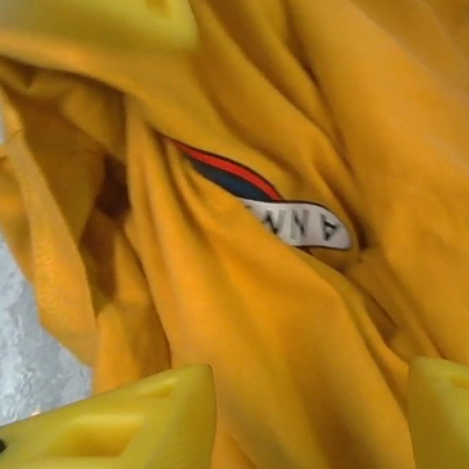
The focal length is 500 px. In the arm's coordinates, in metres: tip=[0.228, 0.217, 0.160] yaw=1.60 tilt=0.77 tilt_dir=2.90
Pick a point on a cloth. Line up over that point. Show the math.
Cloth: pixel (374, 181)
Going straight down, the gripper lands at: (260, 370)
Offset right in the picture ≈ 0.042 m
Offset up in the picture ≈ 0.064 m
Picture right, in the arm's axes = (cos(yaw), sin(yaw)) = (cos(1.60), sin(1.60)) = (-0.029, 1.000)
Picture up, in the arm's axes = (-sin(yaw), cos(yaw)) = (-1.000, -0.029)
Move = offset right · picture right + offset up · picture up = 0.042 · (-0.029, 1.000) + 0.064 · (-1.000, -0.029) = (-0.065, 0.040) m
Goal = tip + move = (0.228, 0.217) + (-0.065, 0.040) = (0.163, 0.257) m
Length of the move = √((-0.065)² + 0.040²) = 0.076 m
Lined up already (within 0.02 m)? 0.076 ≥ 0.02, so no
